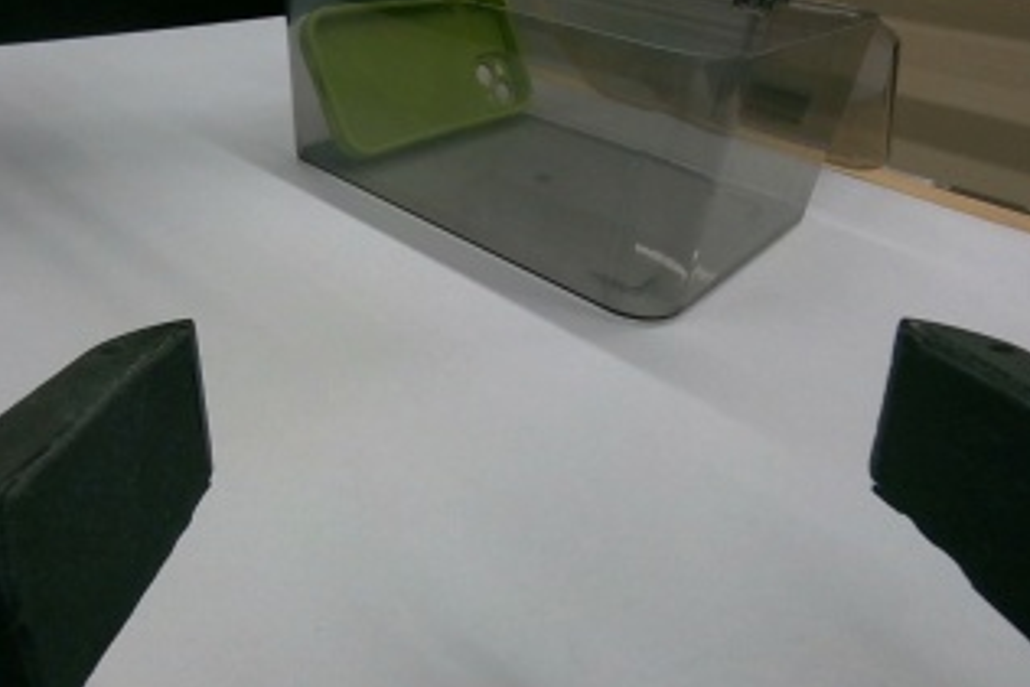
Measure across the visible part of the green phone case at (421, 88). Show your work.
Actual size: about 5.6 cm
Opposite edges: (396, 0), (435, 137)
Apparent size = sqrt((435 - 396)^2 + (137 - 0)^2) = 142 px
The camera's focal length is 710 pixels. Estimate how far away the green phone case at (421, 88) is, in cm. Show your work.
Depth = focal length * actual size / apparent size = 710 * 5.6 / 142 = 28.0 cm
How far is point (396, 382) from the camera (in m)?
0.226
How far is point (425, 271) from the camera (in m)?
0.285
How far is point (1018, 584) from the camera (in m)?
0.074
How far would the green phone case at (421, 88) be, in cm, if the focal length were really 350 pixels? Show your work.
Depth = focal length * actual size / apparent size = 350 * 5.6 / 142 = 13.8 cm
